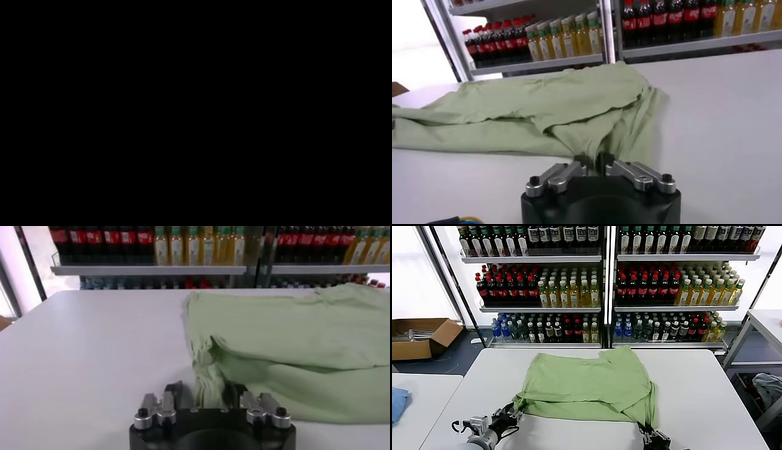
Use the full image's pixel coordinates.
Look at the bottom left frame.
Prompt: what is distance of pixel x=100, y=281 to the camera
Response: 1151 millimetres

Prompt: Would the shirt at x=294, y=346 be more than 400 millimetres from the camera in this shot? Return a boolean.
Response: False

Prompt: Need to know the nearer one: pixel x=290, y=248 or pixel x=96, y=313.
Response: Pixel x=96, y=313

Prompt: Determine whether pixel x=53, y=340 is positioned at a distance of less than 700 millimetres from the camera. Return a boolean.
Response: True

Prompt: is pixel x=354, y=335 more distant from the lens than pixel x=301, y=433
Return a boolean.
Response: True

